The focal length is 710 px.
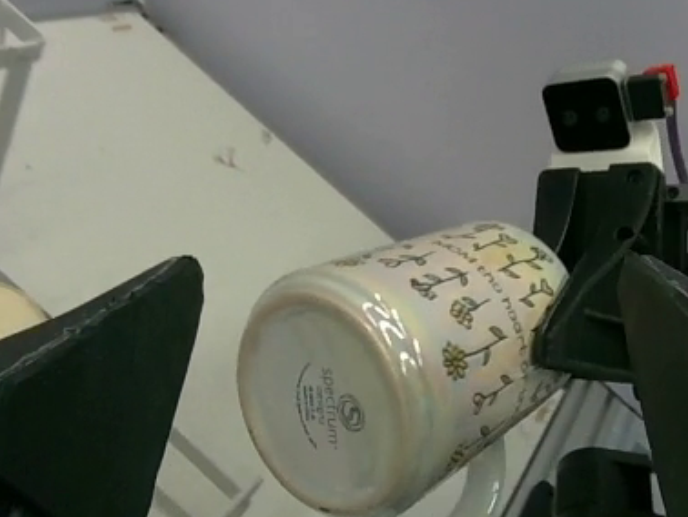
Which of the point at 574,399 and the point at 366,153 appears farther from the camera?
the point at 366,153

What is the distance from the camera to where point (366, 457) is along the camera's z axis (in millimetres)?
222

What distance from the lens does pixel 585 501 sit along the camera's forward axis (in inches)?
19.42

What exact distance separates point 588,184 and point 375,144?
0.551m

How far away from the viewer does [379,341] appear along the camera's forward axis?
0.698 feet

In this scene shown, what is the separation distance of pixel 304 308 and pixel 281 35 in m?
0.714

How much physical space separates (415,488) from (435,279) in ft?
0.220

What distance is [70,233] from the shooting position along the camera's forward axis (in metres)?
0.633

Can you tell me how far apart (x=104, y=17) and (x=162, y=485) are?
1.920ft

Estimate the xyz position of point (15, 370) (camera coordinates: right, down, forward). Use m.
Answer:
(-0.041, 0.014, 0.098)

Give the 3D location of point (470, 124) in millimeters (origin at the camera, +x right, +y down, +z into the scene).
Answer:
(143, -151, 783)

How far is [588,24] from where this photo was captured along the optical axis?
672 mm

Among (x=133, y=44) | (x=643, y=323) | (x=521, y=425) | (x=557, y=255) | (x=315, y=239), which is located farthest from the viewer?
(x=133, y=44)

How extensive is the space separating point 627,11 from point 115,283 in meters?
0.530

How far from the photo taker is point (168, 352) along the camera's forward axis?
0.142 metres

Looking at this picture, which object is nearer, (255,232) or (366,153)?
(255,232)

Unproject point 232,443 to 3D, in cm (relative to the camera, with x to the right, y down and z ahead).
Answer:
(-8.2, 13.8, 56.6)

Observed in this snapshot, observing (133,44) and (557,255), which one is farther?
(133,44)

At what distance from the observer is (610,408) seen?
79.8 cm

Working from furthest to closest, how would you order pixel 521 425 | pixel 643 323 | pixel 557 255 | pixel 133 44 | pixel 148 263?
1. pixel 133 44
2. pixel 521 425
3. pixel 148 263
4. pixel 557 255
5. pixel 643 323

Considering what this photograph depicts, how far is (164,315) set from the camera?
0.460ft

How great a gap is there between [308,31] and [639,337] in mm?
779

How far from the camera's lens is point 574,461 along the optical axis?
531mm
